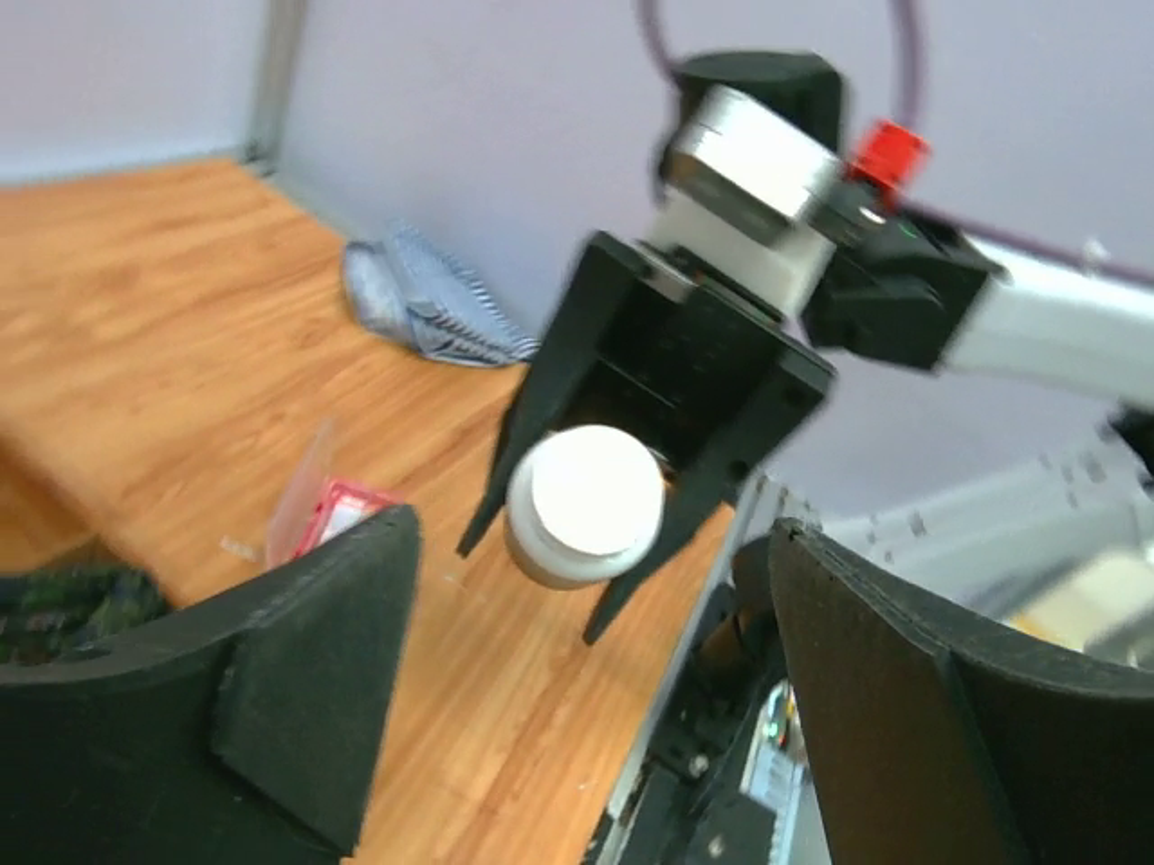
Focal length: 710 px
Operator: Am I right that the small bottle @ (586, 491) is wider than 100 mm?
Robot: No
